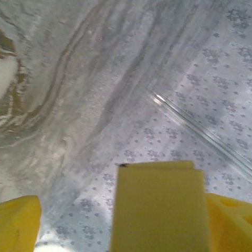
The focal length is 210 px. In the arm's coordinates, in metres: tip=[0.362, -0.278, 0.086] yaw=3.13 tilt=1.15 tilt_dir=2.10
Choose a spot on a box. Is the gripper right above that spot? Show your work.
Box: pixel (158, 209)
Where the gripper would land: (13, 110)
Offset right in the image: about 0.011 m
Offset up in the image: about 0.030 m, after correcting for the viewing angle (in raw pixels, the point is below the landing spot)
Image right, in the arm's axes = (cos(yaw), sin(yaw)) = (cos(3.13), sin(3.13)) = (-1.000, 0.012)
Image up, in the arm's axes = (-sin(yaw), cos(yaw)) = (-0.012, -1.000)
Move = offset right * image right + offset up * image up = 0.011 * (-1.000, 0.012) + 0.030 * (-0.012, -1.000) = (-0.011, -0.030) m
Target = tip + move = (0.362, -0.278) + (-0.011, -0.030) = (0.351, -0.308) m
Distance to move = sqrt((-0.011)^2 + (-0.030)^2) = 0.032 m
Lined up (within 0.02 m)? 0.032 >= 0.02, so no
